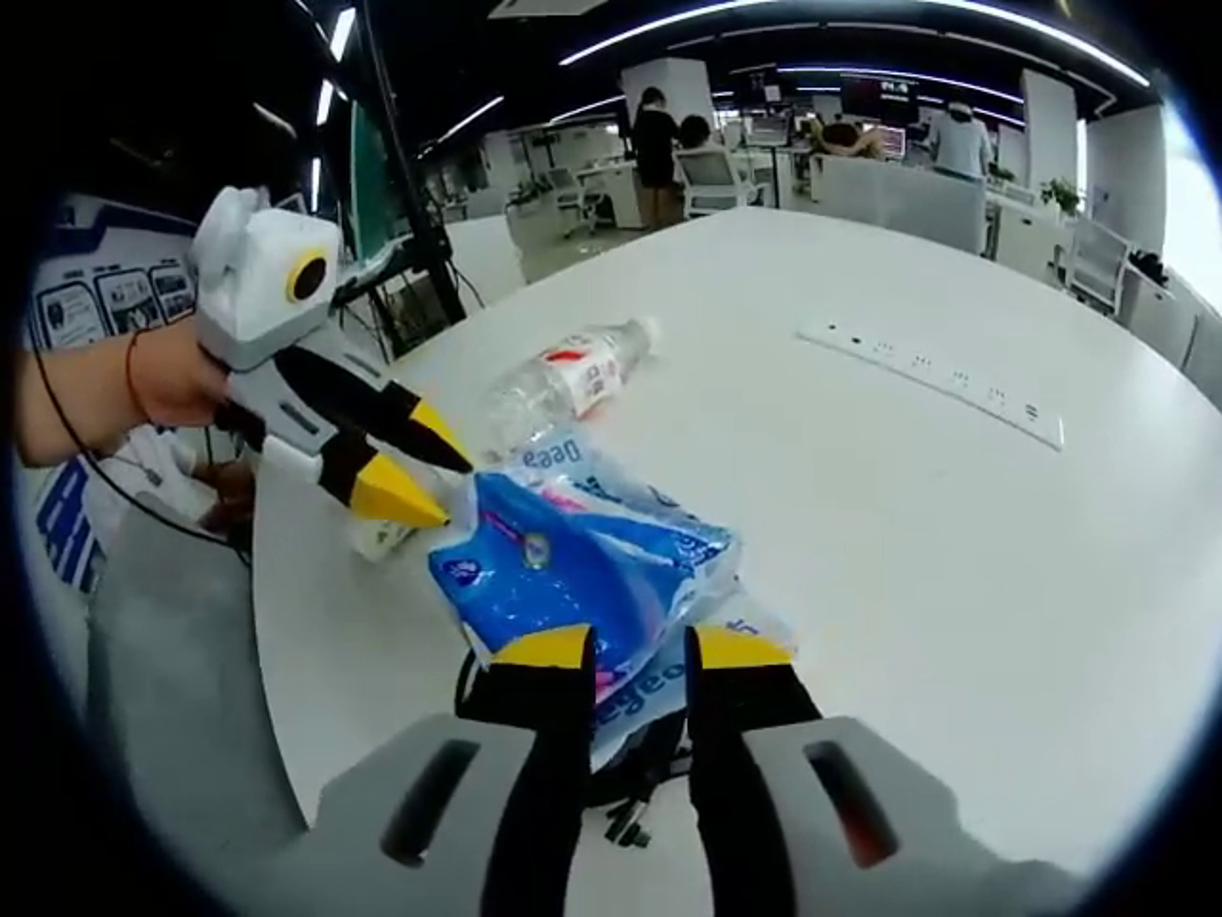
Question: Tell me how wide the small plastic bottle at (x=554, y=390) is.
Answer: 5.6 centimeters

